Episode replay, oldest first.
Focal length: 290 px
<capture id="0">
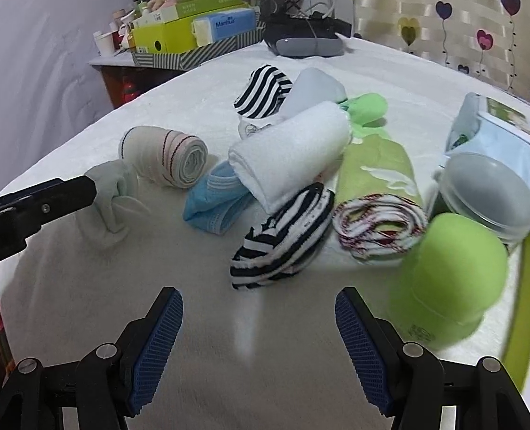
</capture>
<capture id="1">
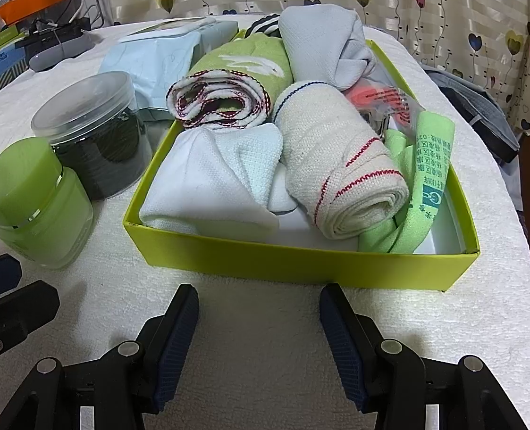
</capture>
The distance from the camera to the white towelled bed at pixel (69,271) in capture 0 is 7 in.
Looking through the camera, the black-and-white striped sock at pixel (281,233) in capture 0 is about 6 in away.
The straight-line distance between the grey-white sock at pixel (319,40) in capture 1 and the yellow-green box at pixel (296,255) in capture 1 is 4 in.
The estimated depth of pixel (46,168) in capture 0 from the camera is 12 in.
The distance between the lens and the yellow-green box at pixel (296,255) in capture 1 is 4 in.
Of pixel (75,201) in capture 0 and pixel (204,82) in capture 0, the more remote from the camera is pixel (204,82) in capture 0.
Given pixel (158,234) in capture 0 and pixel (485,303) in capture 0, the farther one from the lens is pixel (158,234) in capture 0.
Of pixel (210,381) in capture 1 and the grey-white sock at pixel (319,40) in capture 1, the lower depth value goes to pixel (210,381) in capture 1.
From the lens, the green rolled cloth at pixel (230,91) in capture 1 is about 5 in away.
